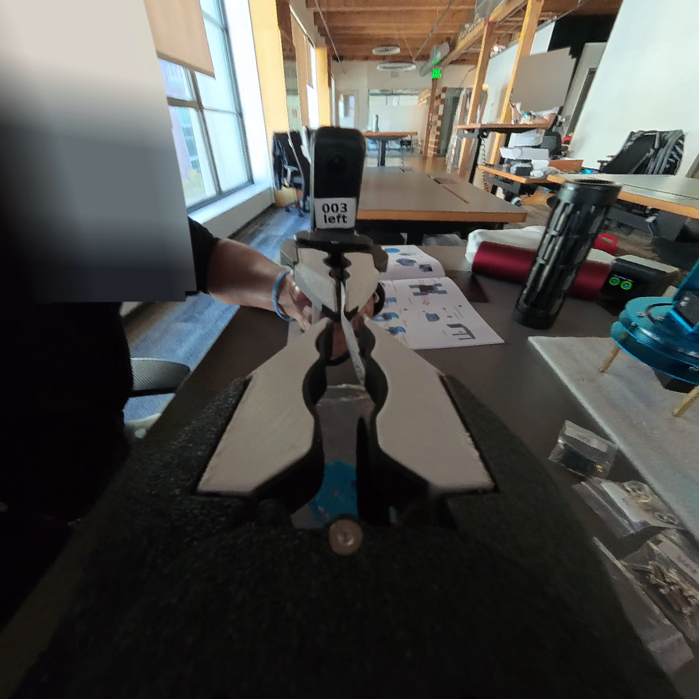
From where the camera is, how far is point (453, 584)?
0.150 feet

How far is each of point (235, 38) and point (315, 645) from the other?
536.6 centimetres

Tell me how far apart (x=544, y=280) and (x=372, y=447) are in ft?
1.371

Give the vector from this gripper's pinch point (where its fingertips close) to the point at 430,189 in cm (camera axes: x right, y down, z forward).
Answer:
(39.7, -76.4, 127.5)

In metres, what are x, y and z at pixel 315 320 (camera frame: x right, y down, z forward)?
(-0.025, -0.021, 0.217)

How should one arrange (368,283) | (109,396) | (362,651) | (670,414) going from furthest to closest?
1. (109,396)
2. (670,414)
3. (368,283)
4. (362,651)

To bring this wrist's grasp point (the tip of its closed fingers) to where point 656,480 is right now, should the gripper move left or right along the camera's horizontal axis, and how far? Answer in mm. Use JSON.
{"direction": "right", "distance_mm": 244}

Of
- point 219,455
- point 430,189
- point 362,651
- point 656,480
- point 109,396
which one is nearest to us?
point 362,651

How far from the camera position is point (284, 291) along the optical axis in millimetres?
362

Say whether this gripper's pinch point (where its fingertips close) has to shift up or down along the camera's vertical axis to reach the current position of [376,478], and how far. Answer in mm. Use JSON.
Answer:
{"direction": "down", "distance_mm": 48}

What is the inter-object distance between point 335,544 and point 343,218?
0.282m

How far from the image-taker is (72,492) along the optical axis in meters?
0.304

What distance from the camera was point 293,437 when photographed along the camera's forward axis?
2.94 inches

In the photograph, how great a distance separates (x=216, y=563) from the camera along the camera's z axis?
0.158 ft

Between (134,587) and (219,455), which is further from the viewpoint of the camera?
(219,455)

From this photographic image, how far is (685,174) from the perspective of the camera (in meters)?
3.781

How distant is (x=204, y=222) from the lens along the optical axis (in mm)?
2694

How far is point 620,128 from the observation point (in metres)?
4.724

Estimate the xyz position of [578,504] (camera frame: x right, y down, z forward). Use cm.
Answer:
(17.2, 11.7, 22.1)

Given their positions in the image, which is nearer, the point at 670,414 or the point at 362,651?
the point at 362,651

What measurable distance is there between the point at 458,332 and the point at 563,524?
1.230 feet

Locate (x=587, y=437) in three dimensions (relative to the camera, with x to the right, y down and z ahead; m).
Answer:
(0.215, 0.079, 0.265)

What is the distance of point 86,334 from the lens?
30.4 centimetres

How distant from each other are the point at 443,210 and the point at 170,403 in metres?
1.040

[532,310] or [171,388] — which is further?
[171,388]

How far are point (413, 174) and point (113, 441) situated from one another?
2144 mm

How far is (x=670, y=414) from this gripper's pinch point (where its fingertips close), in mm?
350
